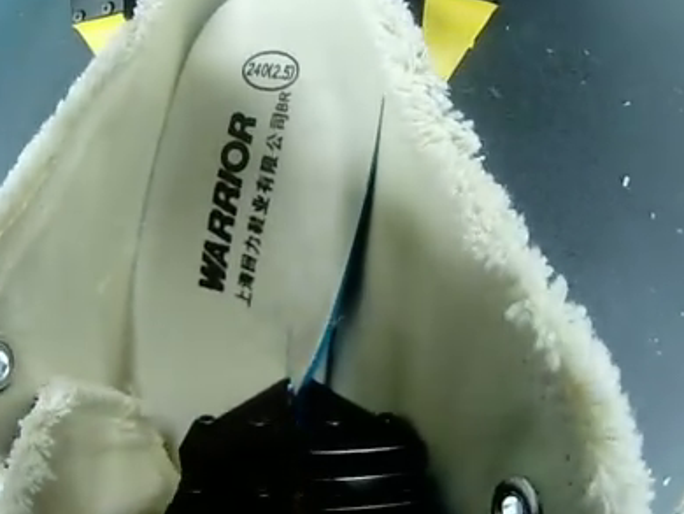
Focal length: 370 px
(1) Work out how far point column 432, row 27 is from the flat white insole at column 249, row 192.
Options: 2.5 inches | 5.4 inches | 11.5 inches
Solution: 2.5 inches
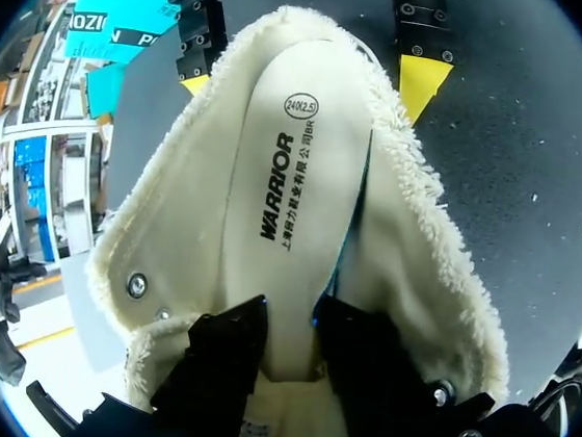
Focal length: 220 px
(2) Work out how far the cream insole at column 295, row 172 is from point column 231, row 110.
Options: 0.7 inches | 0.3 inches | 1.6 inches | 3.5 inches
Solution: 1.6 inches
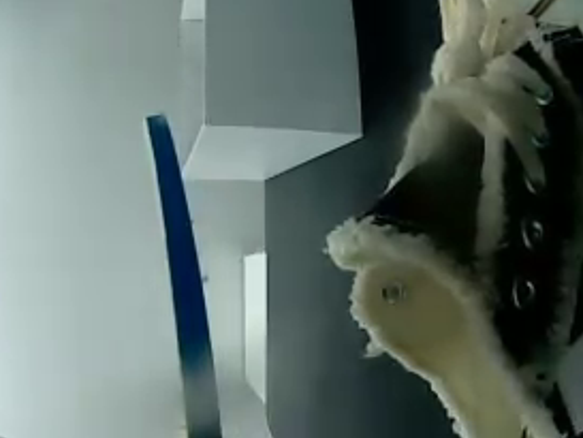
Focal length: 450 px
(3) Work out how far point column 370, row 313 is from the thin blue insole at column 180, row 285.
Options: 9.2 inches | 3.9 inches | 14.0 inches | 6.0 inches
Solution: 3.9 inches
